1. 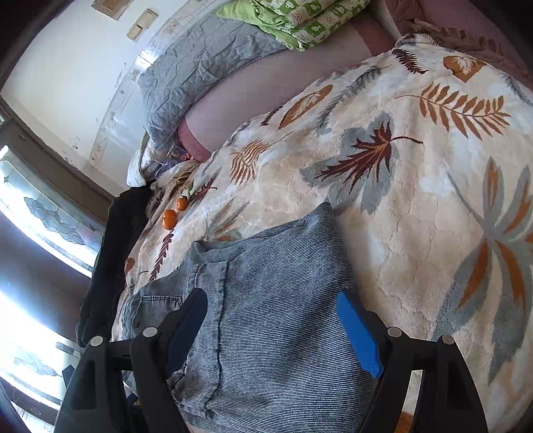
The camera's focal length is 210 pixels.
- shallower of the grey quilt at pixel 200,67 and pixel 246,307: Pixel 246,307.
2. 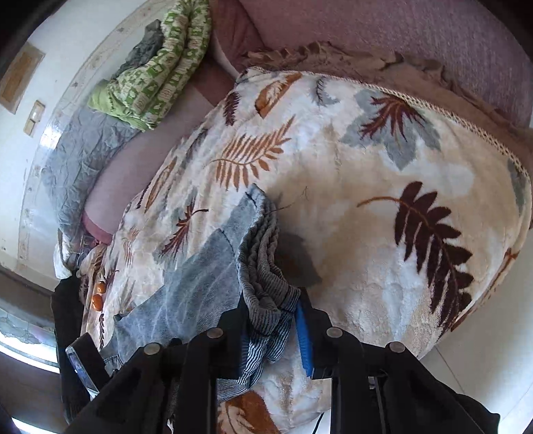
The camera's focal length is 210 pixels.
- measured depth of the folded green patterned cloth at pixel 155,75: 0.405 m.
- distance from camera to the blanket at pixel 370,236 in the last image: 0.154 m.
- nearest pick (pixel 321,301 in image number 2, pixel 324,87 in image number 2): Pixel 321,301 in image number 2.
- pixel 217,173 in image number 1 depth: 0.460 m.
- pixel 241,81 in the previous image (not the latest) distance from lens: 0.470 m.
